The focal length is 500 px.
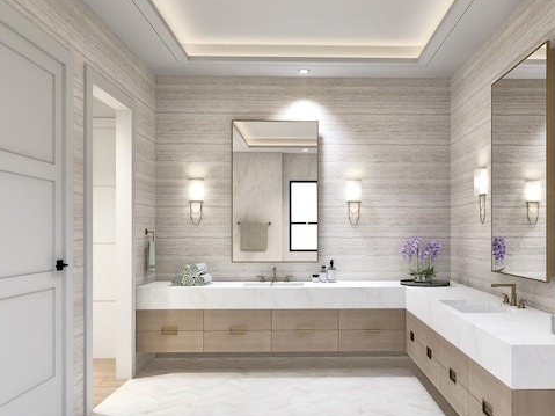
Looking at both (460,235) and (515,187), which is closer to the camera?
(515,187)

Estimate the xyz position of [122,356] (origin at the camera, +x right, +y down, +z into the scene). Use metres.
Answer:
(-1.33, 1.28, 4.39)

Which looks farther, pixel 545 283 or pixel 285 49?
pixel 285 49

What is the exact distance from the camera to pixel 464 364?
281 cm

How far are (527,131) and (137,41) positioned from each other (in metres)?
3.03

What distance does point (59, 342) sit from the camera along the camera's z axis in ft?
10.1

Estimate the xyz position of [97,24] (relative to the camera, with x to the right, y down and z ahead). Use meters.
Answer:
(-1.29, -1.32, 3.70)

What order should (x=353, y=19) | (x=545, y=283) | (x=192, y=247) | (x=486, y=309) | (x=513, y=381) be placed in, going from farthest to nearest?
(x=192, y=247)
(x=353, y=19)
(x=486, y=309)
(x=545, y=283)
(x=513, y=381)

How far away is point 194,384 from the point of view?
4.23 meters

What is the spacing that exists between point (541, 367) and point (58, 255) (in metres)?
2.66

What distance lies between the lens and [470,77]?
431 centimetres

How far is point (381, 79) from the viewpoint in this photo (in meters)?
4.97

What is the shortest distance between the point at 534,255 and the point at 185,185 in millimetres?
3270

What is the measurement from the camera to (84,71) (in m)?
3.47

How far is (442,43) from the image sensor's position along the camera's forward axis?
403 centimetres

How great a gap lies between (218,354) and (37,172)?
2.81 m

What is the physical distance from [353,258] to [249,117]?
1.75 metres

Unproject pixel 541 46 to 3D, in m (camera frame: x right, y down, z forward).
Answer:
(1.55, -0.94, 2.87)

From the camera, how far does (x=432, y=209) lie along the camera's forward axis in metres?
4.93

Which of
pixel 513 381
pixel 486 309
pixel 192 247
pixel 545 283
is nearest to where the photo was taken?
pixel 513 381

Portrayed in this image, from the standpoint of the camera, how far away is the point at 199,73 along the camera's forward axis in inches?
195

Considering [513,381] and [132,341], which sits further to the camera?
[132,341]

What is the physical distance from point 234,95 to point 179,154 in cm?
81
